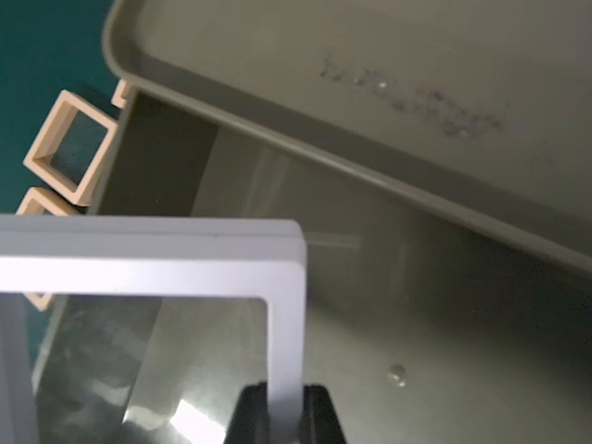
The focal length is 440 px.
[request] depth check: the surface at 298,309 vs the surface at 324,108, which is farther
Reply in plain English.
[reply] The surface at 324,108 is further away.
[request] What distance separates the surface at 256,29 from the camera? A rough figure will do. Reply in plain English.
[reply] Maybe 12 cm.
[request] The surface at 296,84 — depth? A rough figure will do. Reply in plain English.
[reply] About 12 cm.
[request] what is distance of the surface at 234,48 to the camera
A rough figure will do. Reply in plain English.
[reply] Estimated at 12 cm.
